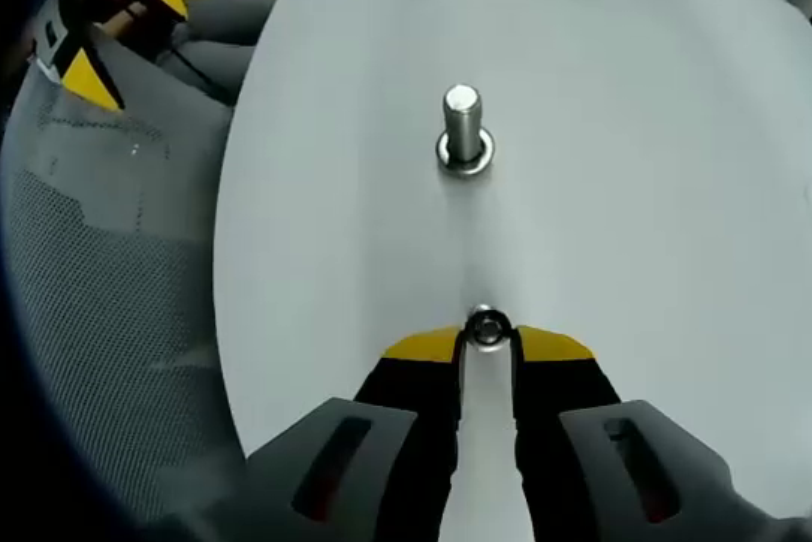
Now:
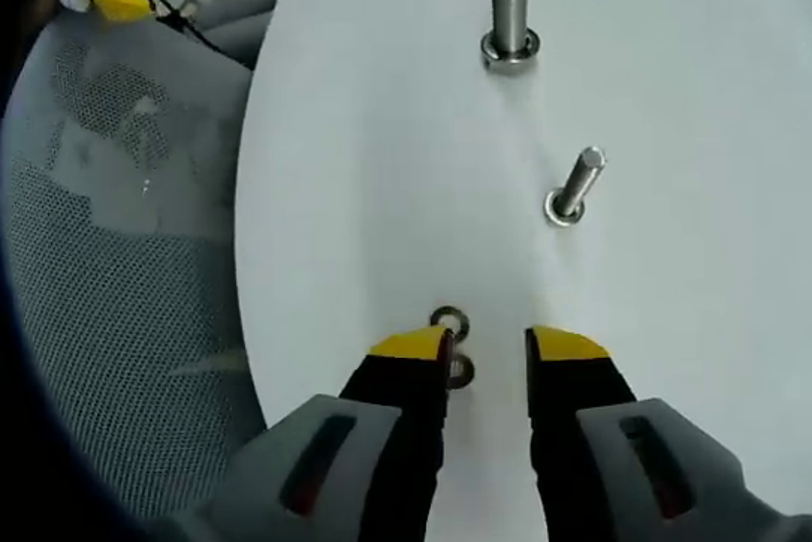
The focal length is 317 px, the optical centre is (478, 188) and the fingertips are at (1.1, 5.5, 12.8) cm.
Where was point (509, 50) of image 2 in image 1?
[461, 159]
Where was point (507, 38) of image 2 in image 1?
[460, 150]
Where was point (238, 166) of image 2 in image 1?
[219, 189]
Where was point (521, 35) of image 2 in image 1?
[473, 148]
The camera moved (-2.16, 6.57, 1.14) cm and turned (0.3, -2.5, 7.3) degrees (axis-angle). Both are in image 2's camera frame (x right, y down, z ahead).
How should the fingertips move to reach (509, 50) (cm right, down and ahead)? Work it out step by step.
Match in image 1: (461, 159)
Lens distortion: too large to triangulate
Depth ≈ 17.4 cm
Right of the camera ≈ 1.8 cm
Down from the camera ≈ -8.1 cm
From the fingertips = (right, down, depth) - fingertips = (1.8, -8.1, 17.4) - (1.1, 5.5, 12.8) = (0.7, -13.6, 4.6) cm
Between the fingers? no
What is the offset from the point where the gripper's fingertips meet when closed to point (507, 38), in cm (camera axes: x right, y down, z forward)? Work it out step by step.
Match in image 1: (460, 150)
Lens distortion: too large to triangulate
Depth ≈ 16.5 cm
Right of the camera ≈ 1.7 cm
Down from the camera ≈ -8.5 cm
From the fingertips = (right, down, depth) - fingertips = (1.7, -8.5, 16.5) - (1.1, 5.5, 12.8) = (0.6, -14.0, 3.7) cm
Between the fingers? no
